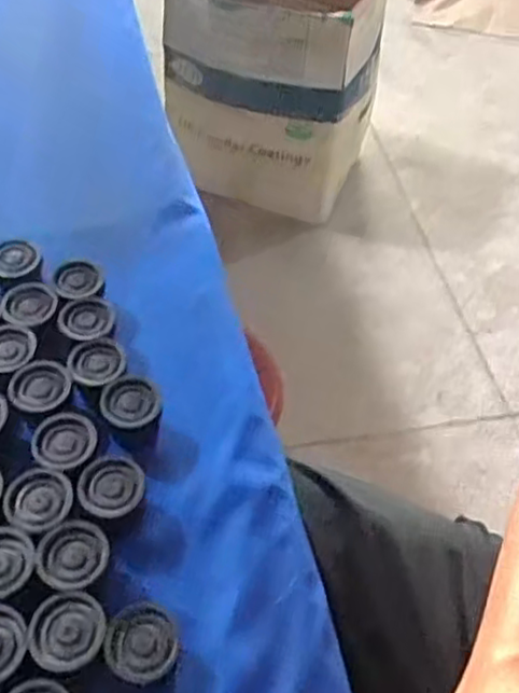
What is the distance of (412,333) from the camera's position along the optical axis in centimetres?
139.1

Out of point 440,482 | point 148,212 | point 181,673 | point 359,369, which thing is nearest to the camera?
point 181,673

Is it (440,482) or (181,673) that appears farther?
(440,482)

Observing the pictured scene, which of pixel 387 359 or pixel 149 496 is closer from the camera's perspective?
pixel 149 496

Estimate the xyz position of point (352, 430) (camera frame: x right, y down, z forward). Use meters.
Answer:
(0.158, 0.141, 1.254)

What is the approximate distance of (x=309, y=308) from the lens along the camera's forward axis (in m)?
1.404

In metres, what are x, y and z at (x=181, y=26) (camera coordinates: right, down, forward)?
(-0.130, -0.533, 1.194)

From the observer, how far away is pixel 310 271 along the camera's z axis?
1464mm

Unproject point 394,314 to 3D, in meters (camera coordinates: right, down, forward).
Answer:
(0.263, -0.064, 1.422)

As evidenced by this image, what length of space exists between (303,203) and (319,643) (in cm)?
120.8

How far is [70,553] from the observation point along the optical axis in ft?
1.245

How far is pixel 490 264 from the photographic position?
149.4 cm

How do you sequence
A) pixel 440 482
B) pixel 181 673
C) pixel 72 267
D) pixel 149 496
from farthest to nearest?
pixel 440 482
pixel 72 267
pixel 149 496
pixel 181 673

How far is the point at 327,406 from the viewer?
1272 mm

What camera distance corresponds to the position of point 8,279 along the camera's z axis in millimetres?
486

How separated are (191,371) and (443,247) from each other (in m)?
1.124

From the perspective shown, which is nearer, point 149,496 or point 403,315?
point 149,496

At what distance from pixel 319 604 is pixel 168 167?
0.362 metres

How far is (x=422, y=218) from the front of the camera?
1.531 metres

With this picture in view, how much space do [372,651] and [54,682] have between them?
9.92 inches

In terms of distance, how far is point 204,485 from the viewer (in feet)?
1.436

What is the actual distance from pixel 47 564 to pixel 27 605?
0.068 feet

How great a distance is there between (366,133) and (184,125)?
0.409m
